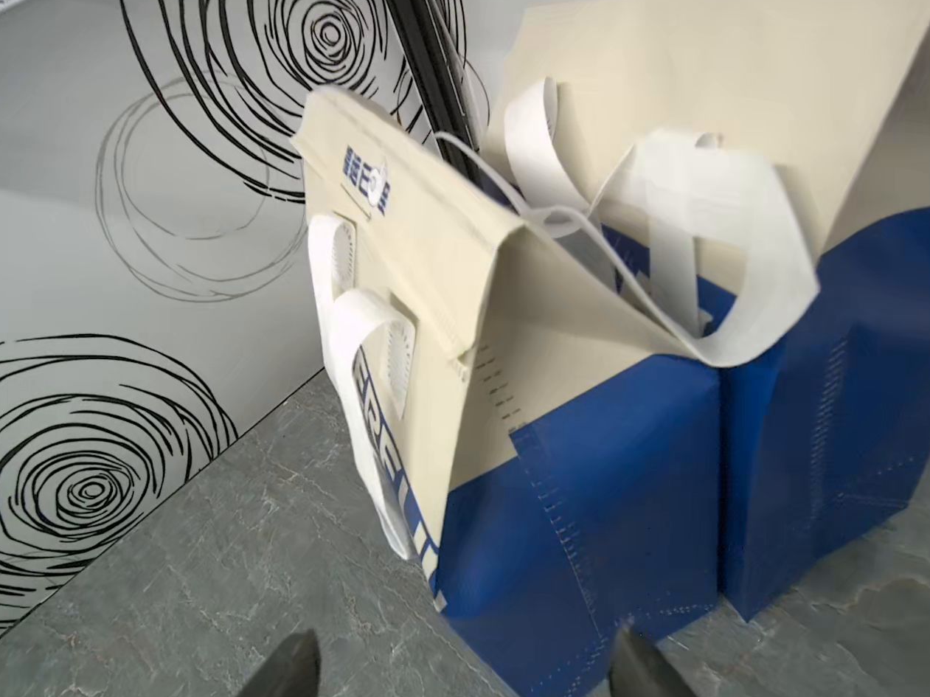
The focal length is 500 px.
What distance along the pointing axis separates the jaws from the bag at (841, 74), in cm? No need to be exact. Roughly 8 centimetres ahead of the tips.
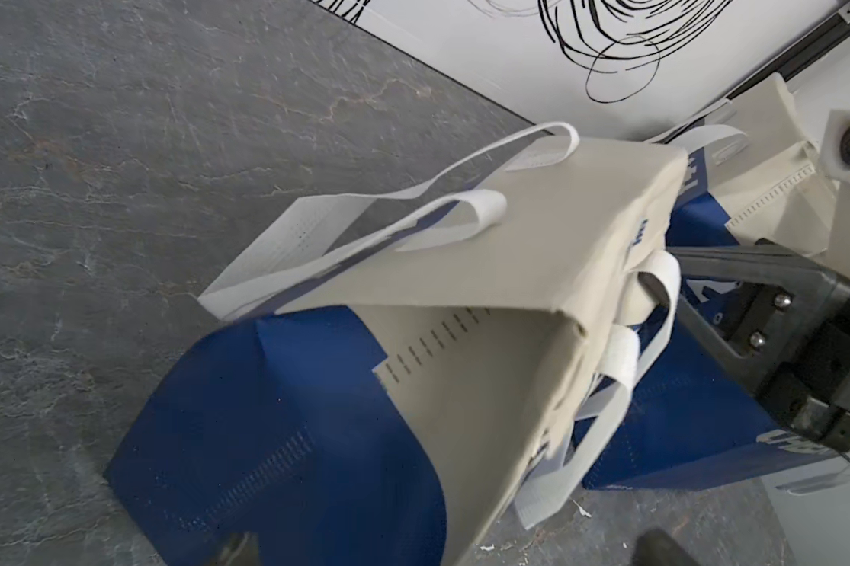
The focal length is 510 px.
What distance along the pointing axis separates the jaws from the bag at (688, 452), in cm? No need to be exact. Roughly 24 centimetres ahead of the tips.
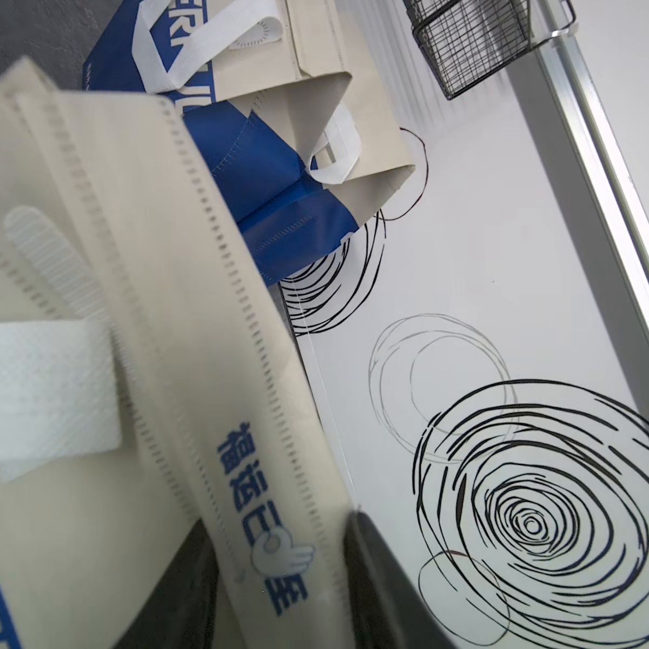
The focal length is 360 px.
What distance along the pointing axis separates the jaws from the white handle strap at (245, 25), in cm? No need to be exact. Roughly 22 centimetres ahead of the tips.
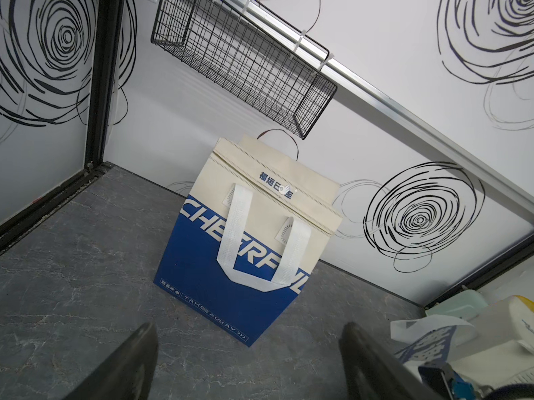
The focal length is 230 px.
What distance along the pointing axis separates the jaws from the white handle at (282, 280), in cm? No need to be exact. Roughly 16 centimetres ahead of the tips.
